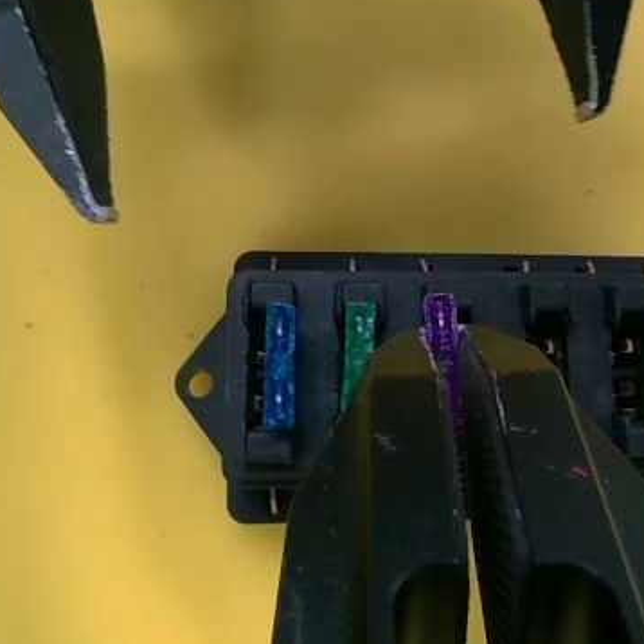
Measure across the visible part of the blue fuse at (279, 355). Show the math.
Physical size ≈ 2.1 cm
Edge pixels: (279, 304), (279, 429)
Size in pixels = 429 − 304 = 125 px
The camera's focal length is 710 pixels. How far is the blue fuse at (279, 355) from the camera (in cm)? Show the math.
Distance from the camera = focal length × physical size / size in pixels = 710 × 2.1 / 125 = 11.9 cm
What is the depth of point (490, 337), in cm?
9.1
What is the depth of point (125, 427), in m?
0.133
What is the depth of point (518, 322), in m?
0.127
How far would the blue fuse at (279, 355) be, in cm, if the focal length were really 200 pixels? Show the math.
Distance from the camera = focal length × physical size / size in pixels = 200 × 2.1 / 125 = 3.4 cm
